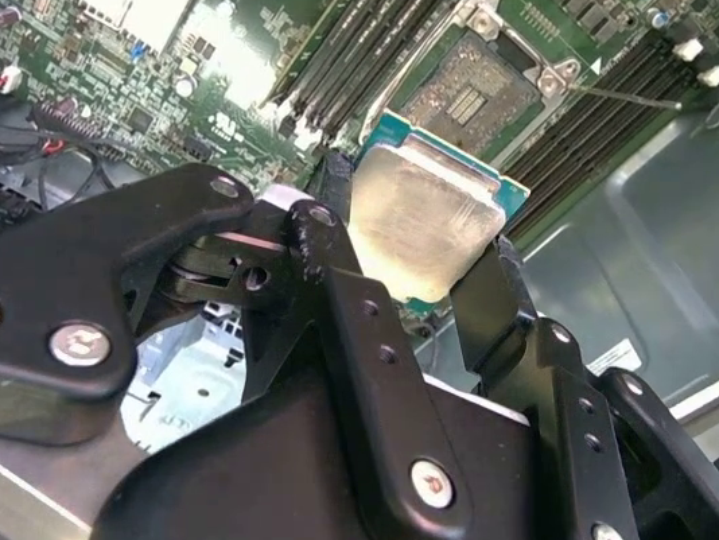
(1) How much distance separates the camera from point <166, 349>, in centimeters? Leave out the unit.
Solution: 30.2
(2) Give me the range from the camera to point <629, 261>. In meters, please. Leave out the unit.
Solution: 0.253
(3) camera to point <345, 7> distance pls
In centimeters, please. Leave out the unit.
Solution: 24.6
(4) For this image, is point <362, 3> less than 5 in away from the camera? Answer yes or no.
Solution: no
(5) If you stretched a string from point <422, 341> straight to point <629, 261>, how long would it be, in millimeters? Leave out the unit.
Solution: 154
